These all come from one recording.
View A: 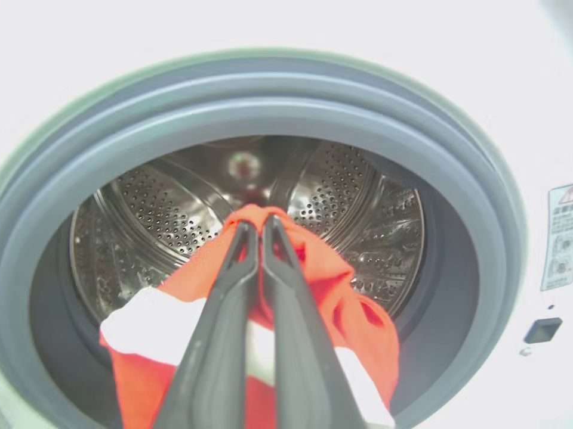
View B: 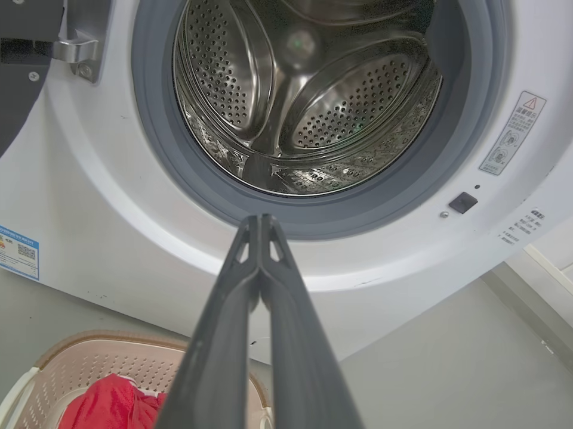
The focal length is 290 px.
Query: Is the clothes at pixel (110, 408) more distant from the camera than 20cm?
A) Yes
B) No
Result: A
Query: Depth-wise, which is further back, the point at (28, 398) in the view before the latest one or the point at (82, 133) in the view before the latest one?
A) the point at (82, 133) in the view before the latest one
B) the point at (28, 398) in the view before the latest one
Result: B
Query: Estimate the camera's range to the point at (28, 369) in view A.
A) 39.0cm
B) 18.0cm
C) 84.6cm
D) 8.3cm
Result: B
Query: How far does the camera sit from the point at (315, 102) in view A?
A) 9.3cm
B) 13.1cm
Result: B
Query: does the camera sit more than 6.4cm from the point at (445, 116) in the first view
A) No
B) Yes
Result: B
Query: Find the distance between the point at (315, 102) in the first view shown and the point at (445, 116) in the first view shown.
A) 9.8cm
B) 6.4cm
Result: B
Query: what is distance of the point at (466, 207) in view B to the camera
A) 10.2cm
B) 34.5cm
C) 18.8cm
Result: B
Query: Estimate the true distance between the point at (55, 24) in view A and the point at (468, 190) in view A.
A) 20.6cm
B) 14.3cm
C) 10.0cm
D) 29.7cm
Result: A
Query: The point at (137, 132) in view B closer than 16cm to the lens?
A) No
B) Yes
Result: A
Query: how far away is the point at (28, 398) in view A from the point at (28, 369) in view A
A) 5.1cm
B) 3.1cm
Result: B
